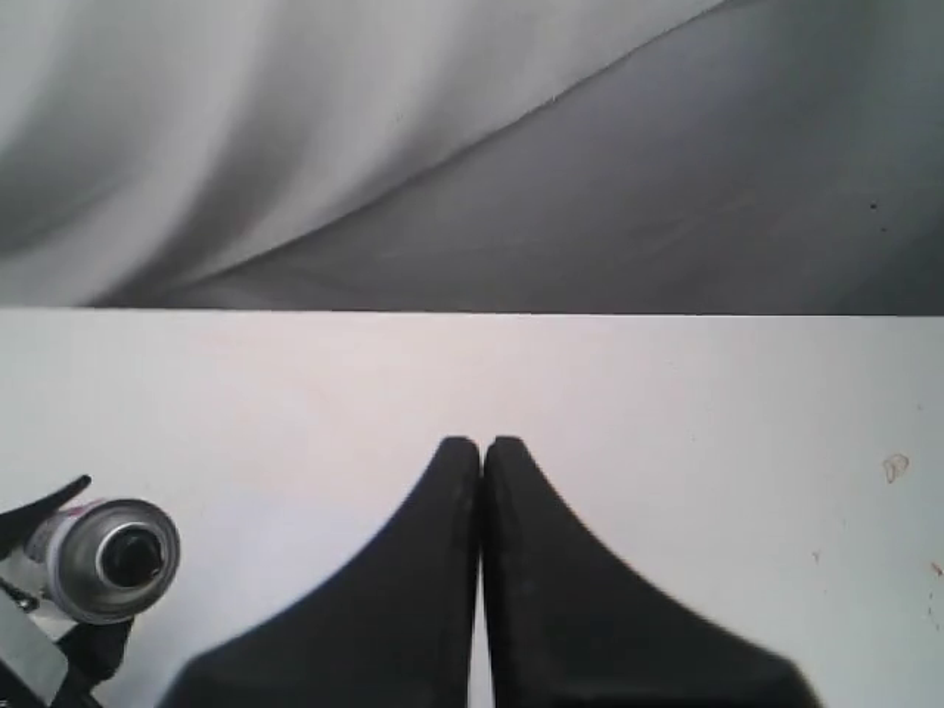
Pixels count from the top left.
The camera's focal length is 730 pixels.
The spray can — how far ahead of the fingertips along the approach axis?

About 7.4 inches.

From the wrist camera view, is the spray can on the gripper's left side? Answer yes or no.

Yes.

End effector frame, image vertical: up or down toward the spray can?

Down, as the camera sees it.

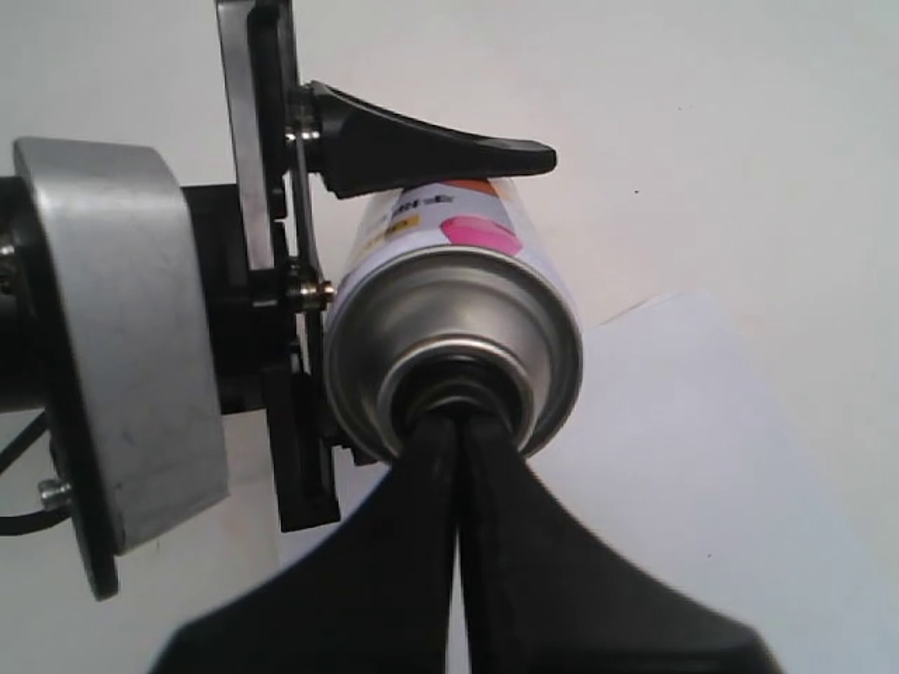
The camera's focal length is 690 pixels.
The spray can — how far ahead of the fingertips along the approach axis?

About 1.4 inches.

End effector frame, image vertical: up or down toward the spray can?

Up, as the camera sees it.

